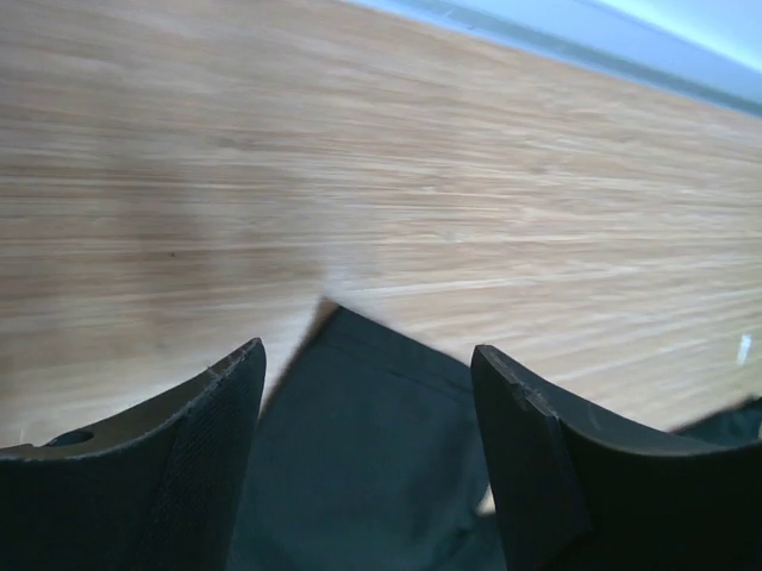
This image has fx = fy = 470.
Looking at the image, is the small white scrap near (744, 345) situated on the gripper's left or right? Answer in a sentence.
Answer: The small white scrap near (744, 345) lies to the gripper's right.
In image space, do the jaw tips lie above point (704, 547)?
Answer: Yes.
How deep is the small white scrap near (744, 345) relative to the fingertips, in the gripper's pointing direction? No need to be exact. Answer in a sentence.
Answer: Depth-wise, along the approach, the small white scrap near (744, 345) lies in front of the fingers by 0.14 metres.
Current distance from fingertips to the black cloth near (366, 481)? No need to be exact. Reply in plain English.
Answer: Distance from the fingertips to the black cloth near (366, 481): 0.09 metres.
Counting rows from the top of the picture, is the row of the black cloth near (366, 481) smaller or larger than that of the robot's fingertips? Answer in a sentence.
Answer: The row number is larger for the black cloth near (366, 481).
